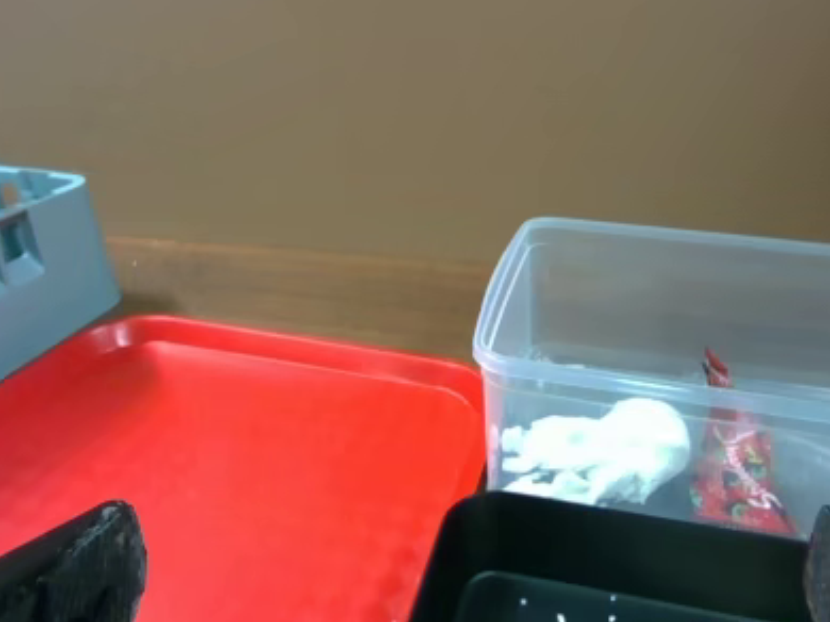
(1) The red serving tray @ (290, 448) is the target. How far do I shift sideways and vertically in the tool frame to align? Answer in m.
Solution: 0.107 m left and 0.177 m down
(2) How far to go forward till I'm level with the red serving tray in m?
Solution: 0.247 m
